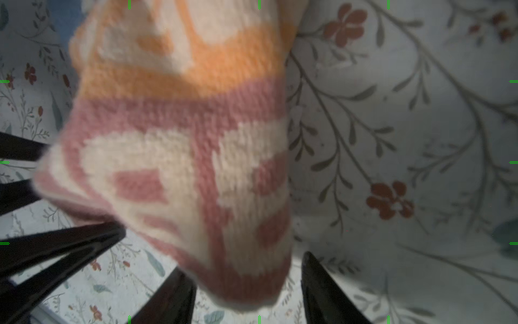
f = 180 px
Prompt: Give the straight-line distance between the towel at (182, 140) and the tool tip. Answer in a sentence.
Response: I'd put it at 7.4 centimeters.

